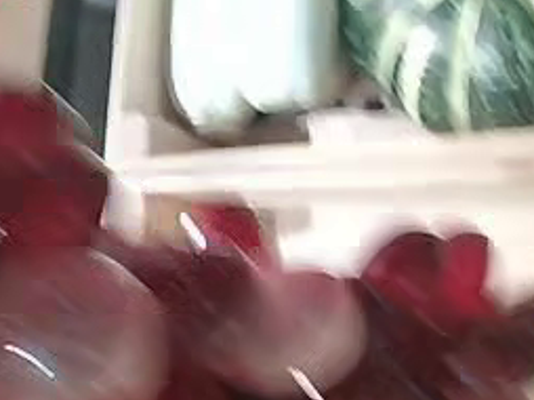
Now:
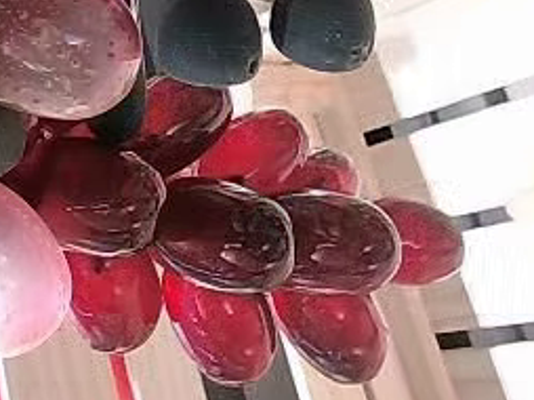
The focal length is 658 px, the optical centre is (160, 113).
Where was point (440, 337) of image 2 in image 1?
out of view
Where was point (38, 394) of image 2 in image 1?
out of view
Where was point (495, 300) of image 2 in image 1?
out of view
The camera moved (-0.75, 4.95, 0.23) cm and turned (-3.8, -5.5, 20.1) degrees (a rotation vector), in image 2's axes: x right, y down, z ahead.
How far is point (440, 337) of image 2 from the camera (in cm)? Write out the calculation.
Match in image 1: out of view, so can't triangulate
Depth by eye ≈ 46.8 cm
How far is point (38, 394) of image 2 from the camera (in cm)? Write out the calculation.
Match in image 1: out of view, so can't triangulate
Depth by eye ≈ 34.5 cm
